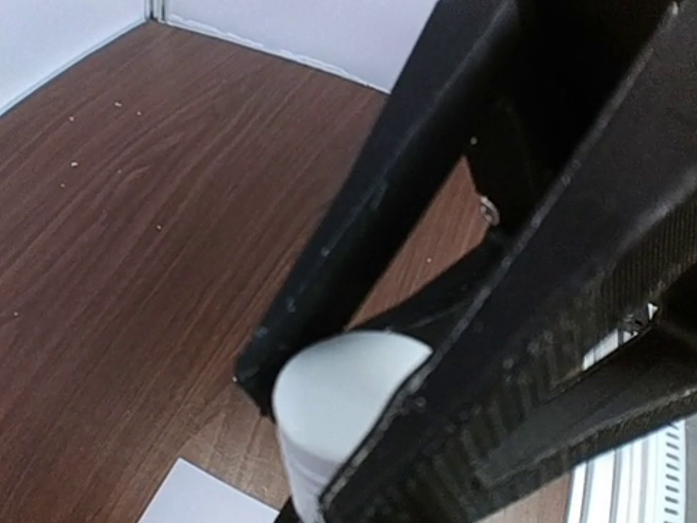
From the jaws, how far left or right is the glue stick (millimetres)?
Left by 4 millimeters
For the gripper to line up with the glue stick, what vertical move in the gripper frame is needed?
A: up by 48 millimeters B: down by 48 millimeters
A
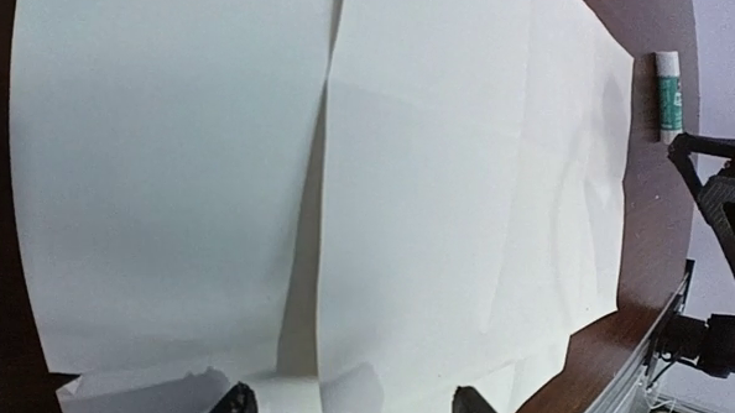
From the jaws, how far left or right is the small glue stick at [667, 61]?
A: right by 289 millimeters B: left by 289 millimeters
A
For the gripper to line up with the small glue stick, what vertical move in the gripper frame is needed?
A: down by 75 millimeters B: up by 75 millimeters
B
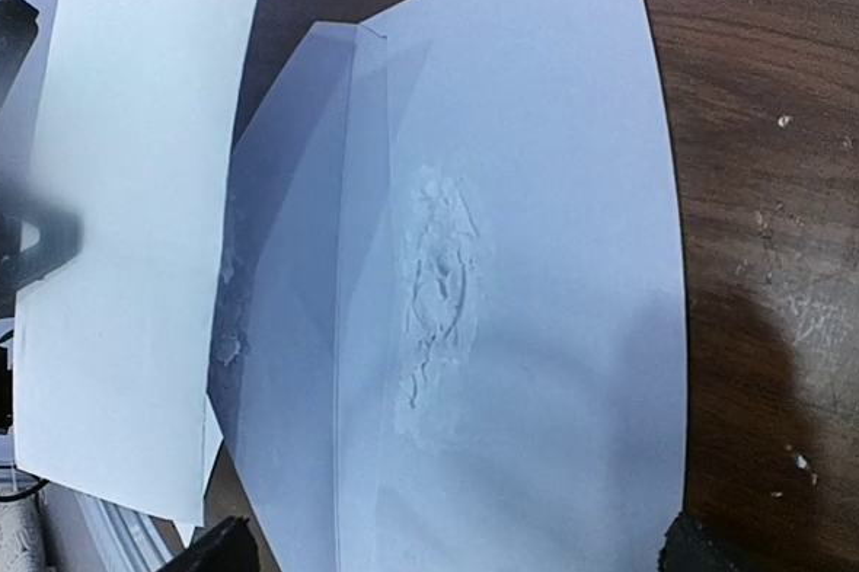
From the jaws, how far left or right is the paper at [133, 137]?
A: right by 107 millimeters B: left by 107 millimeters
B
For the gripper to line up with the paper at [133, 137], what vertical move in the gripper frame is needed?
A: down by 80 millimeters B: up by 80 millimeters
B
